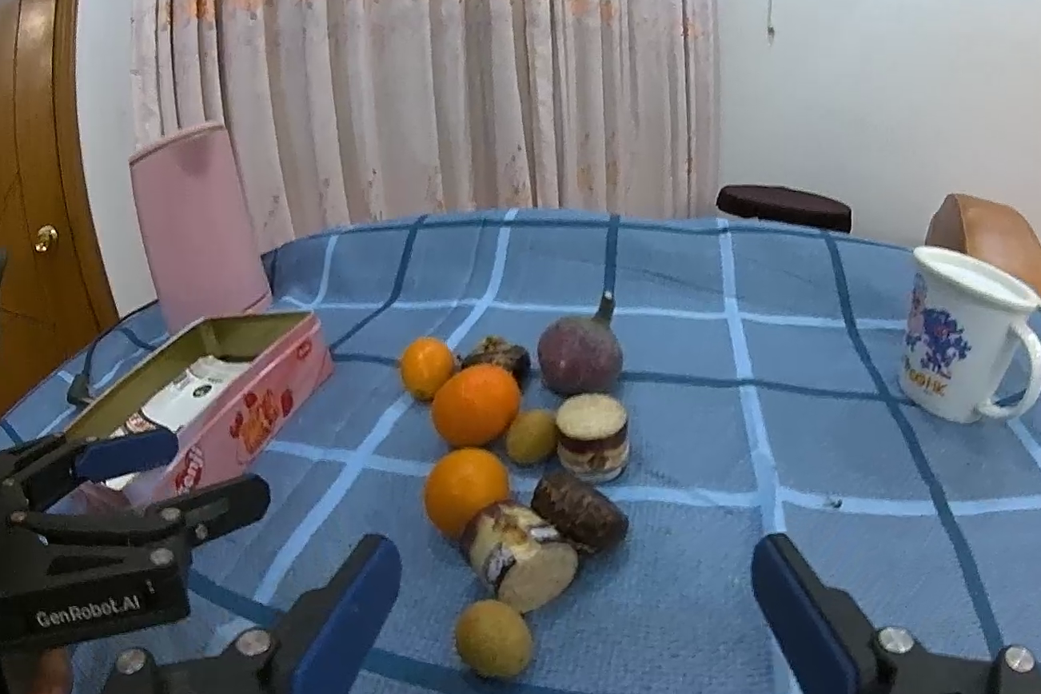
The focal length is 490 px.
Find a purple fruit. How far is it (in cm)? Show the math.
Position in the image: (581, 356)
Edge pixels: (537, 352), (617, 340)
Span in the image = √((617 − 537)² + (352 − 340)²) = 81 px
Actual span ≈ 4.6 cm
Distance from the camera = focal length × actual span ÷ span in the image = 490 × 4.6 ÷ 81 = 27.8 cm
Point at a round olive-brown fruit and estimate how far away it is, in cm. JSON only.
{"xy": [492, 638], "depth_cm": 14.2}
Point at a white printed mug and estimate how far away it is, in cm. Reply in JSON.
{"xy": [968, 313], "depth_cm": 21.8}
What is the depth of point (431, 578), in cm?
18.6
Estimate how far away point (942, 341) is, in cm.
24.2
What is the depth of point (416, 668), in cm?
15.0
